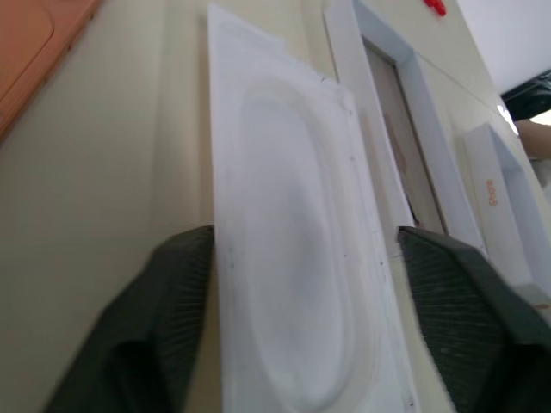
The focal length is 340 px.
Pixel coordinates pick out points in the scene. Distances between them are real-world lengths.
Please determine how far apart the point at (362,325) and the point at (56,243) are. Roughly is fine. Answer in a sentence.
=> Taking depth into account, the point at (362,325) and the point at (56,243) are 4 inches apart.
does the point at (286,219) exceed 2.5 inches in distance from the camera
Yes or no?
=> yes
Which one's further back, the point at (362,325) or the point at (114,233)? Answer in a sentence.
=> Of the two, the point at (362,325) and the point at (114,233), the farther is the point at (362,325).
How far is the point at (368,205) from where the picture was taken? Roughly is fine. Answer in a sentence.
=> In this image, the depth of the point at (368,205) is roughly 7 inches.
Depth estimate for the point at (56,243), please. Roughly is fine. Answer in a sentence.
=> From the look of it, the point at (56,243) is 3 inches from the camera.
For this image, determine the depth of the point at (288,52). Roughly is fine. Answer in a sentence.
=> The point at (288,52) lies at roughly 7 inches from the camera.
